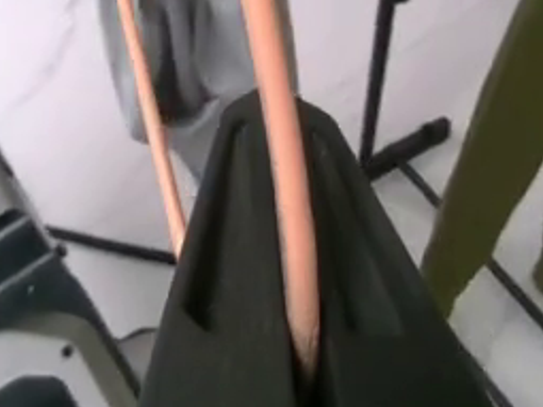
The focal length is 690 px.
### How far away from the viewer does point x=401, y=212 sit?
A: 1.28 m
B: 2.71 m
A

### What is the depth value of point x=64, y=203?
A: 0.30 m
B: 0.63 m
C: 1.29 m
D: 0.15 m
C

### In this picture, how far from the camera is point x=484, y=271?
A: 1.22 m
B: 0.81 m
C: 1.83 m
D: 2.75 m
A

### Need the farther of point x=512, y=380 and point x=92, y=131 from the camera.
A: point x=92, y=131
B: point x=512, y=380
A

